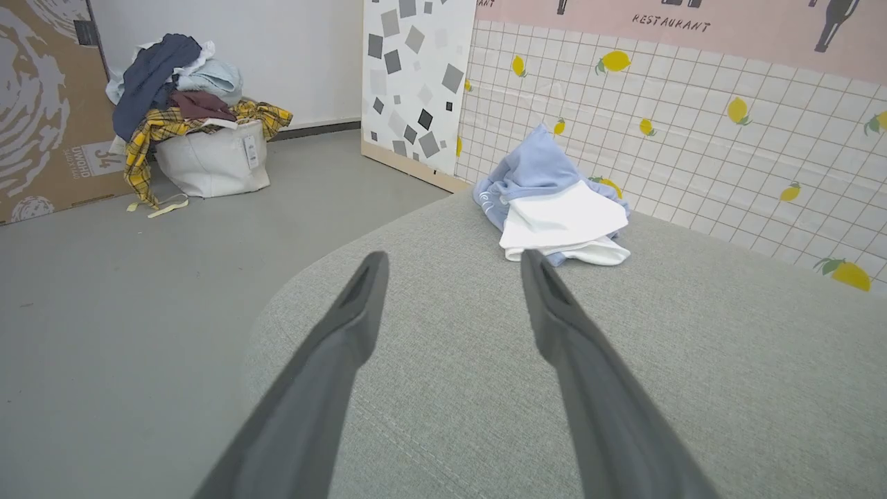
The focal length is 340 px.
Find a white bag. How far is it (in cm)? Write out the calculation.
Pixel: (207, 160)
Edges: (207, 133), (220, 196)
Span in pixels = sqrt((220 - 207)^2 + (196 - 133)^2) = 64 px
Real span: about 22.3 cm
Depth = focal length * real span / span in pixels = 340 * 22.3 / 64 = 118.5 cm
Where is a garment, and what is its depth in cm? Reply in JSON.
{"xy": [533, 163], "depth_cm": 36.1}
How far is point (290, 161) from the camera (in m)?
1.523
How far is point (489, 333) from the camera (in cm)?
28.1
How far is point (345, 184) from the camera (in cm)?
136.9
